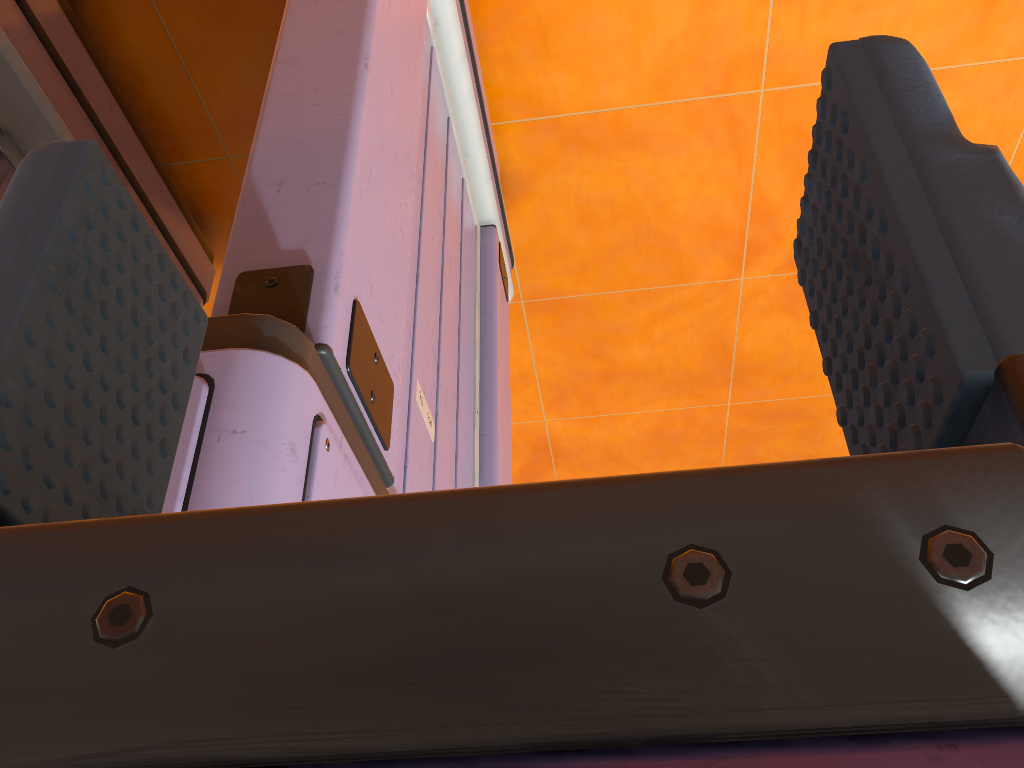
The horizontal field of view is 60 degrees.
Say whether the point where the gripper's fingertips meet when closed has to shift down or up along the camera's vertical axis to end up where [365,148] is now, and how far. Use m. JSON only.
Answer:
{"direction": "up", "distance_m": 0.100}

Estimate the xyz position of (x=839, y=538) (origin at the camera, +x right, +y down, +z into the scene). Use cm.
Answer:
(2.3, 1.1, 6.3)

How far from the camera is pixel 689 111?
123.8 centimetres

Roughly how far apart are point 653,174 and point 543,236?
0.671 feet

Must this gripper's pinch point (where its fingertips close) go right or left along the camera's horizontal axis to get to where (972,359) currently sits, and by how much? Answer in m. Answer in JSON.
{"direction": "right", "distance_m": 0.047}

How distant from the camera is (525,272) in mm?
1495

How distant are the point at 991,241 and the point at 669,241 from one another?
139.0 centimetres

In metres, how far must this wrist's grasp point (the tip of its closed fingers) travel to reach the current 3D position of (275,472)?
0.210

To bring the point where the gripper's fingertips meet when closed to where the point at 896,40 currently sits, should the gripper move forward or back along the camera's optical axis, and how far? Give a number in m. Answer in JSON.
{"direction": "back", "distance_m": 0.023}

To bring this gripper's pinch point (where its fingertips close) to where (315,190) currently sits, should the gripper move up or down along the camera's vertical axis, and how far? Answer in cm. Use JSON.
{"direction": "up", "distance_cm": 6.9}

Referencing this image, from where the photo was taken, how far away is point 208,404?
321 millimetres

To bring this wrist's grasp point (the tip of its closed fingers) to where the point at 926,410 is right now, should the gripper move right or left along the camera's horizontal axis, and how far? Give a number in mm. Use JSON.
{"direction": "right", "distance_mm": 46}

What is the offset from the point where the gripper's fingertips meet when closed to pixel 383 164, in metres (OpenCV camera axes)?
(-0.069, -0.102, 0.390)

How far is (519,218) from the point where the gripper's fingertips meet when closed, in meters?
1.288

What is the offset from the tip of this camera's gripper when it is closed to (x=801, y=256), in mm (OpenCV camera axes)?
(48, 8, 1)

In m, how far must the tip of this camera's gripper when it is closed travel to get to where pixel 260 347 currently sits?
0.234

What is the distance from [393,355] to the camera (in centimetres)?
49.7

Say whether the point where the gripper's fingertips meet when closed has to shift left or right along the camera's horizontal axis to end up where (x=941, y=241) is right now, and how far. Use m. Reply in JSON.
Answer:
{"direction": "right", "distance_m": 0.048}

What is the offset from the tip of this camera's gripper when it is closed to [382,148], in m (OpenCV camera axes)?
(-0.070, -0.111, 0.391)

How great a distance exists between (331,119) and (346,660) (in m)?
0.448
